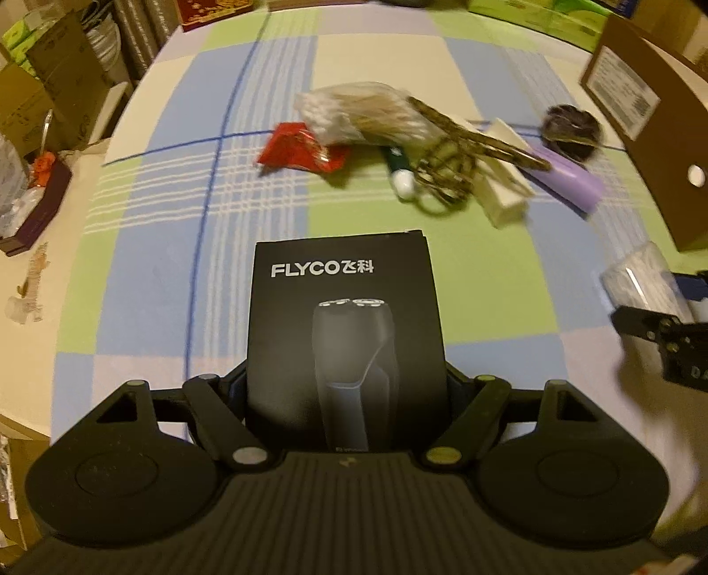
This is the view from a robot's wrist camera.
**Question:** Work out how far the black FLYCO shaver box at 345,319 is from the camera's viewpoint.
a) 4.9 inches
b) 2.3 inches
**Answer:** a)

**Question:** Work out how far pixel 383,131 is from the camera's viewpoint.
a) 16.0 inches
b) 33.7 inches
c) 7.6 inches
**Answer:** c)

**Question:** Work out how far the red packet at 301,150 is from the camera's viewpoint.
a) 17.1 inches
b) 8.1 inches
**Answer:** b)

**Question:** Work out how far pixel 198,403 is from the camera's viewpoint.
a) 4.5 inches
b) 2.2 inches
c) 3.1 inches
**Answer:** c)

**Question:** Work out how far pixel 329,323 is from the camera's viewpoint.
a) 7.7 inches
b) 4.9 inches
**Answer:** b)

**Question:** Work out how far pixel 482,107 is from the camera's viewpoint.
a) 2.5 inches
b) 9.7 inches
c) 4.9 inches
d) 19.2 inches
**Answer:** b)

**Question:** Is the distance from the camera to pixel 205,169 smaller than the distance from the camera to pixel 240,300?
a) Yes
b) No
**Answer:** b)

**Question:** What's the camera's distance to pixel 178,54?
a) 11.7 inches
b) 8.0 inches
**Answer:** a)

